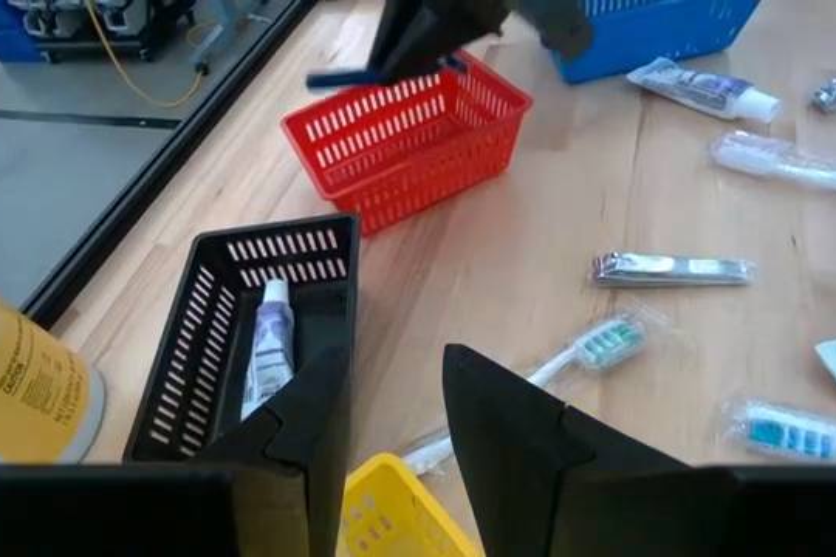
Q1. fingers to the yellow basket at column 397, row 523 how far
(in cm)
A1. 14.0 cm.

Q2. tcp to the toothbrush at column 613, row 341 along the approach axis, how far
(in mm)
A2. 137 mm.

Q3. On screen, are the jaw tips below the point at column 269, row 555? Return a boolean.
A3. False.

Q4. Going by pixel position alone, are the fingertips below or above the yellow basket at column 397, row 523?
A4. Above.

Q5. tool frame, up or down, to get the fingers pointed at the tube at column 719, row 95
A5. Up.

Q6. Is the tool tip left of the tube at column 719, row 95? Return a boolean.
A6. True

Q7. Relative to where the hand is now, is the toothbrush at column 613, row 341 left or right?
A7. Right.

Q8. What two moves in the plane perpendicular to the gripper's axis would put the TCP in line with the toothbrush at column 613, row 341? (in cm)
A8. 12.4 cm to the right, 6.1 cm down.

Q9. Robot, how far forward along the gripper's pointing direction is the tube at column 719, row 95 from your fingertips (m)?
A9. 0.272 m.

